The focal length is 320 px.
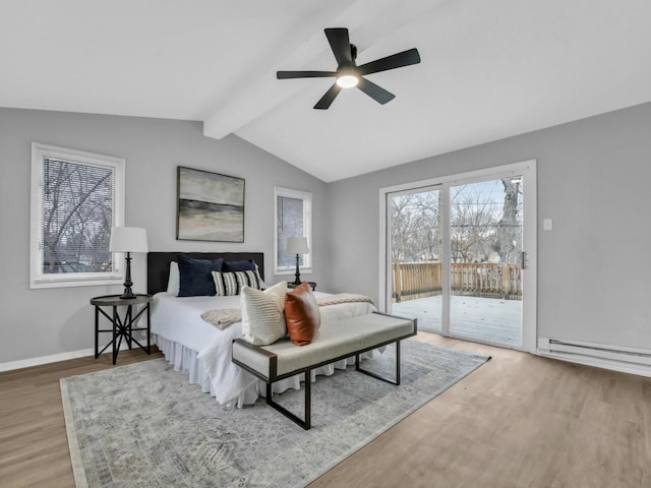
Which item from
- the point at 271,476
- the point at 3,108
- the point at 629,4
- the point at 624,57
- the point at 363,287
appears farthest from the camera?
the point at 363,287

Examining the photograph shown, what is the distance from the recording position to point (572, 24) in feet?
7.57

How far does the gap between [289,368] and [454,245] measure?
311 cm

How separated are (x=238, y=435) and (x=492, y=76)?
3529mm

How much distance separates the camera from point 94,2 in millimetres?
1967

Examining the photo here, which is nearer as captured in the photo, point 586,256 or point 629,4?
point 629,4

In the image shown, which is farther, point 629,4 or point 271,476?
point 629,4

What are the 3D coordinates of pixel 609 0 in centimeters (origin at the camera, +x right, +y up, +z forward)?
(187, 160, 211)

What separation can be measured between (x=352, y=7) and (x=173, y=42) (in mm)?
1383

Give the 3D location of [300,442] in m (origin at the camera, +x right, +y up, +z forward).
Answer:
(-0.15, -1.19, 1.92)

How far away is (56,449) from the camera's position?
6.10 ft

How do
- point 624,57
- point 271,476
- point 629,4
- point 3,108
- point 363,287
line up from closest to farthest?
point 271,476 → point 629,4 → point 624,57 → point 3,108 → point 363,287

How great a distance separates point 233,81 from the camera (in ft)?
10.5

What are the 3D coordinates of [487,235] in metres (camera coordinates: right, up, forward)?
(2.04, 0.11, 4.03)

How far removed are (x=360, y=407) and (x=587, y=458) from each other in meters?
1.34

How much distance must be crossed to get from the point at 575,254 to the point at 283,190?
13.2ft

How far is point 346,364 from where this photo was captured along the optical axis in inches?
123

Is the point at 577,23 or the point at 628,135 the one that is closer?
the point at 577,23

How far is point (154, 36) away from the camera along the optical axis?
2361 millimetres

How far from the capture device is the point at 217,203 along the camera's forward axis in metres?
4.56

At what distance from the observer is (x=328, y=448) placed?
6.11 feet

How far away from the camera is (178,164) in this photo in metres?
4.20

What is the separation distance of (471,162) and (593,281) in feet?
6.19
